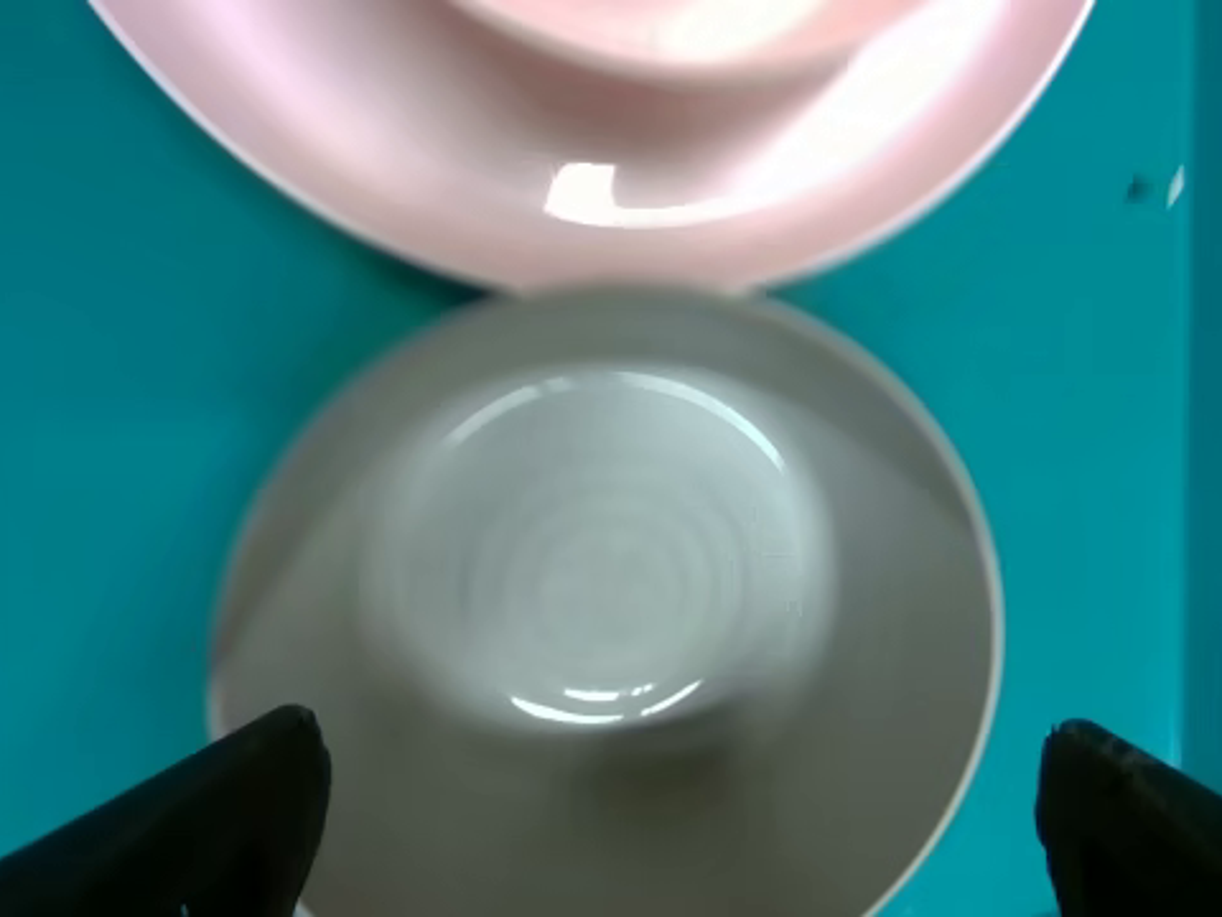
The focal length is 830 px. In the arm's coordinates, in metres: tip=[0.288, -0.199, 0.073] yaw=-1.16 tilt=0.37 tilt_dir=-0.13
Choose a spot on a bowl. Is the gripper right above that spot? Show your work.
Bowl: at (614, 589)
Spot straight below the gripper: (608, 576)
Offset right in the image: about 0.001 m
Offset up in the image: about -0.003 m
Image right, in the arm's axes = (cos(yaw), sin(yaw)) = (cos(-1.16), sin(-1.16)) = (0.399, -0.917)
Image up, in the arm's axes = (-sin(yaw), cos(yaw)) = (0.917, 0.399)
Move = offset right * image right + offset up * image up = 0.001 * (0.399, -0.917) + (-0.003) * (0.917, 0.399) = (-0.002, -0.002) m
New position = tip + move = (0.288, -0.199) + (-0.002, -0.002) = (0.286, -0.201) m
Distance to move = sqrt((-0.002)^2 + (-0.002)^2) = 0.003 m
Lined up (within 0.02 m)? 0.003 < 0.02, so yes
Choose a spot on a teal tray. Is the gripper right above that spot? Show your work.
Teal tray: at (128, 314)
Spot straight below the gripper: (608, 576)
Offset right in the image: about -0.086 m
Offset up in the image: about 0.051 m
Image right, in the arm's axes = (cos(yaw), sin(yaw)) = (cos(-1.16), sin(-1.16)) = (0.399, -0.917)
Image up, in the arm's axes = (-sin(yaw), cos(yaw)) = (0.917, 0.399)
Move = offset right * image right + offset up * image up = -0.086 * (0.399, -0.917) + 0.051 * (0.917, 0.399) = (0.012, 0.099) m
New position = tip + move = (0.288, -0.199) + (0.012, 0.099) = (0.300, -0.100) m
Distance to move = sqrt(0.012^2 + 0.099^2) = 0.100 m
Lined up (within 0.02 m)? 0.100 >= 0.02, so no
